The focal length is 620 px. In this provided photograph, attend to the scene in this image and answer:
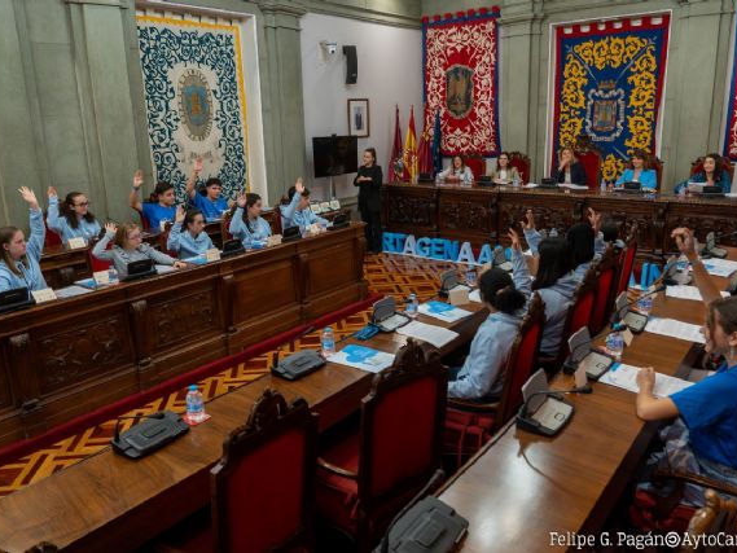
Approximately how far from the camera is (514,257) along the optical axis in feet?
13.5

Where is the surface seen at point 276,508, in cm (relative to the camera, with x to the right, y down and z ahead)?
(-30, 76, 205)

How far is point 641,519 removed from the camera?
2.33 m

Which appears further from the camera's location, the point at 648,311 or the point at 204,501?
the point at 648,311

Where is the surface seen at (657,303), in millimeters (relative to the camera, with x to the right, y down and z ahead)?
(1848, 174, 3960)

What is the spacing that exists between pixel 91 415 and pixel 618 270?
369cm

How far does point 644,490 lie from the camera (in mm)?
2357

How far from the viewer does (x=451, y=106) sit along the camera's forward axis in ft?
34.6

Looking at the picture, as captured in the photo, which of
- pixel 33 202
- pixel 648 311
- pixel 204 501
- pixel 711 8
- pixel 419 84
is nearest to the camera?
pixel 204 501

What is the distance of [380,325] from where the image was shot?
362 cm

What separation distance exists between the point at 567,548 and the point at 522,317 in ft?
4.45

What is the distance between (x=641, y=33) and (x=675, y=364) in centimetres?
724

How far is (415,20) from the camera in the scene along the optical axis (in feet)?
34.4

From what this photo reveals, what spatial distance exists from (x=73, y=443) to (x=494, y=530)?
123 inches

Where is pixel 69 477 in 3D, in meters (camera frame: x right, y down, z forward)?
(-1.09, 0.73, 2.30)

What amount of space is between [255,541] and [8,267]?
3172 mm

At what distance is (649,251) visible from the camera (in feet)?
23.1

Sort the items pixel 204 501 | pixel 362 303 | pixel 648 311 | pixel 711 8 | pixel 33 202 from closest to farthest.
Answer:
1. pixel 204 501
2. pixel 648 311
3. pixel 33 202
4. pixel 362 303
5. pixel 711 8

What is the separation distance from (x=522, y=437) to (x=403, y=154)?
27.4 feet

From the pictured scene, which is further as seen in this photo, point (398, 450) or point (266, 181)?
point (266, 181)

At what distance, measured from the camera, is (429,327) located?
3.68 metres

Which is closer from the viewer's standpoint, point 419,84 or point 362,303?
point 362,303

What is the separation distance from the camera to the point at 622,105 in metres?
9.04
